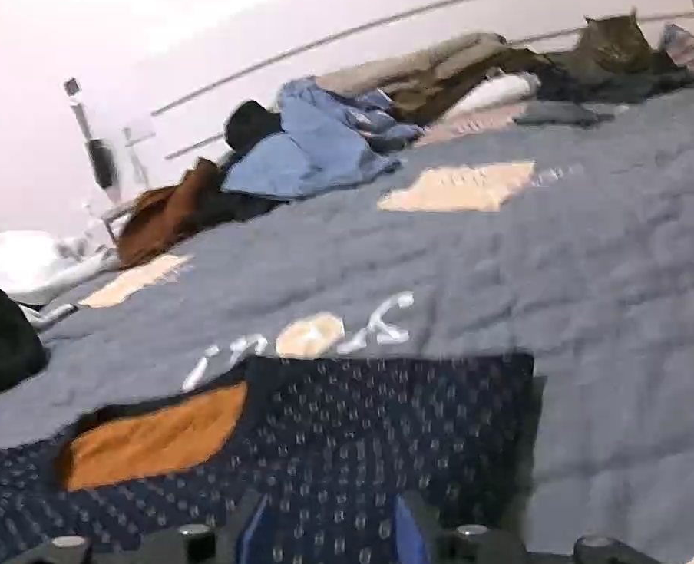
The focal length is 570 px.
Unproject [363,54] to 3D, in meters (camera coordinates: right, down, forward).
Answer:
(0.051, -0.686, 1.625)

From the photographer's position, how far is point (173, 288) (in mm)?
765

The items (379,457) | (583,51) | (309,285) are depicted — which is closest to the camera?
(379,457)

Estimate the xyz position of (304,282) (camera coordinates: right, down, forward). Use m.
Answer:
(-0.043, 0.000, 0.582)

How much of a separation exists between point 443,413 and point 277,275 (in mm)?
402

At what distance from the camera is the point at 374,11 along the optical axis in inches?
61.76

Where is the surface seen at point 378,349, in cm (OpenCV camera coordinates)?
(2.2, 4.7, 39.4)

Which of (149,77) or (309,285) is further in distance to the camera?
(149,77)

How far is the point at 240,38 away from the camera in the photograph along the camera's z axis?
5.539ft

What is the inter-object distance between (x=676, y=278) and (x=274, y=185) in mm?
812

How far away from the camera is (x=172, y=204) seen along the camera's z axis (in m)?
1.12

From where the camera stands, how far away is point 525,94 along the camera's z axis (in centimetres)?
127.2

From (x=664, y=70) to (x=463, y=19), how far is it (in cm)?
59.7

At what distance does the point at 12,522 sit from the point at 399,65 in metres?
1.31

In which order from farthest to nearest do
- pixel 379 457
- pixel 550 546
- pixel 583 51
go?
pixel 583 51, pixel 379 457, pixel 550 546

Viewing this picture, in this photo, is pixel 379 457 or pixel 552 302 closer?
pixel 379 457

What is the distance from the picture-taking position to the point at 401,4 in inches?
60.71

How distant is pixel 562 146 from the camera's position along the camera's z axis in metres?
0.81

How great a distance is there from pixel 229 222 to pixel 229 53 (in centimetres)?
89.8

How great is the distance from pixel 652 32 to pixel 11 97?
92.34 inches

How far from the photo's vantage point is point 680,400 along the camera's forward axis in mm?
240

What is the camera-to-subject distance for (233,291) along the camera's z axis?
63.6 centimetres

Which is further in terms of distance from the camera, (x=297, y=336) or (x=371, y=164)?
(x=371, y=164)
